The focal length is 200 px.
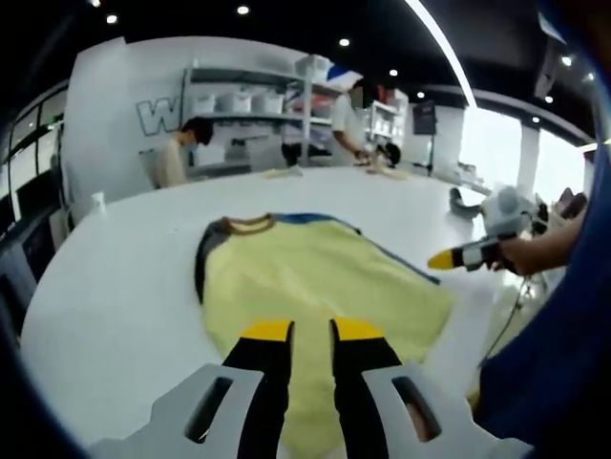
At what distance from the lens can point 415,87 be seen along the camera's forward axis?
3867 mm

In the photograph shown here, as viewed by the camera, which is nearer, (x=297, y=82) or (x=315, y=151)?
(x=297, y=82)

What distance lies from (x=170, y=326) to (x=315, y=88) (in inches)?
124.61

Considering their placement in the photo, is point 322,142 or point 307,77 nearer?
point 307,77

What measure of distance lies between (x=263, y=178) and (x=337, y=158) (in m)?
0.93

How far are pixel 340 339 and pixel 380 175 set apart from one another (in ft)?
4.58

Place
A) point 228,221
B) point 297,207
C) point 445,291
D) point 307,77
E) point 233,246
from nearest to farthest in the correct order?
point 445,291 < point 233,246 < point 228,221 < point 297,207 < point 307,77

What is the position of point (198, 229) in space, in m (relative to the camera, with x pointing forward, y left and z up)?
(0.437, 0.270, 0.000)

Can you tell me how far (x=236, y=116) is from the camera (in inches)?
72.22

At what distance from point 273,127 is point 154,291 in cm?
303.3

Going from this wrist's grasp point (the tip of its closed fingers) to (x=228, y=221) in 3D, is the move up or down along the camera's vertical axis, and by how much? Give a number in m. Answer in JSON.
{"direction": "up", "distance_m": 0.069}

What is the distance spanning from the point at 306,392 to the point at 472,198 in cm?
145.2

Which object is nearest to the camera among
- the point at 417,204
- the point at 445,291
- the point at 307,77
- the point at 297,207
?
the point at 445,291

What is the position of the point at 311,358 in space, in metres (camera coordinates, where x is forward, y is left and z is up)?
(0.180, -0.001, -0.132)

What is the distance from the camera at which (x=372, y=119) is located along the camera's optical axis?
319.7 cm

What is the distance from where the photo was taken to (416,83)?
12.065 ft

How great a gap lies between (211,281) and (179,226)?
28.3cm

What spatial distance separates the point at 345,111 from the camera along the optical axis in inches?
58.12

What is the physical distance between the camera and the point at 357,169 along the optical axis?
149.4 cm

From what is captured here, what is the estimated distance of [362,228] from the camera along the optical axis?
49.8 cm

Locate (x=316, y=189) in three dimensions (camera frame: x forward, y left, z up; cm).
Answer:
(82.2, -2.5, 16.3)

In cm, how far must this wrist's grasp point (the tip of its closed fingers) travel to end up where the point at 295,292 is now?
15.5

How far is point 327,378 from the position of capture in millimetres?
159

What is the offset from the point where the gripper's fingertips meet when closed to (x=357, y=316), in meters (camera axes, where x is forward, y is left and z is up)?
(0.113, -0.063, -0.059)

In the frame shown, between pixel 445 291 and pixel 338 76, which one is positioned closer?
pixel 445 291

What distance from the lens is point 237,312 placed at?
0.23m

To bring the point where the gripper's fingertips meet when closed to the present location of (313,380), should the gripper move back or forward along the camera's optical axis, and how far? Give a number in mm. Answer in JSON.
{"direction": "forward", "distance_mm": 32}
